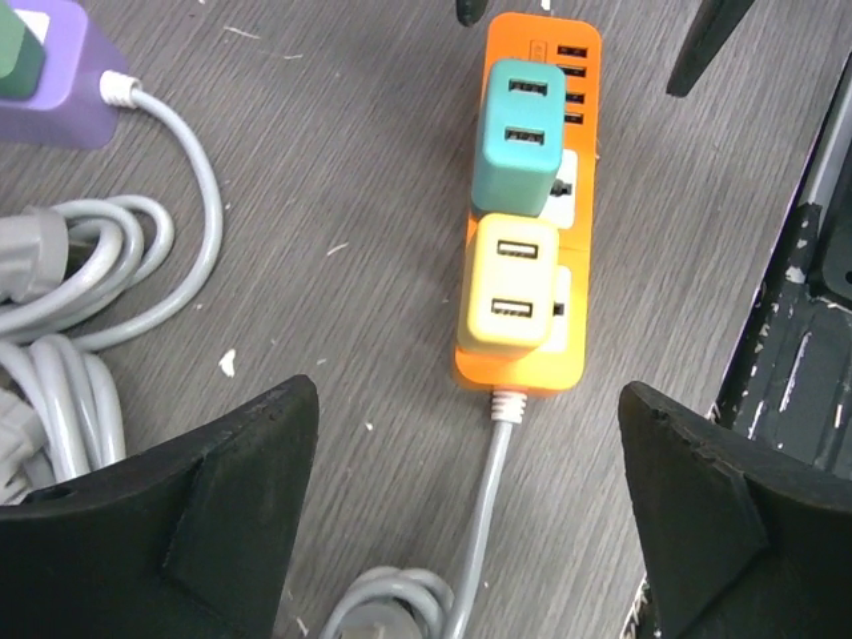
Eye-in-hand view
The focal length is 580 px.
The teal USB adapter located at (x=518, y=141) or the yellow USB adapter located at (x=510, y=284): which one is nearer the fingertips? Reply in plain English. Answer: Pretty sure it's the yellow USB adapter.
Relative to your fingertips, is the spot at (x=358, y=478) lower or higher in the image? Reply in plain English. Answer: In the image, the spot at (x=358, y=478) appears lower than the fingertips.
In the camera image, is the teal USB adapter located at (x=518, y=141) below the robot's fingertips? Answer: No.
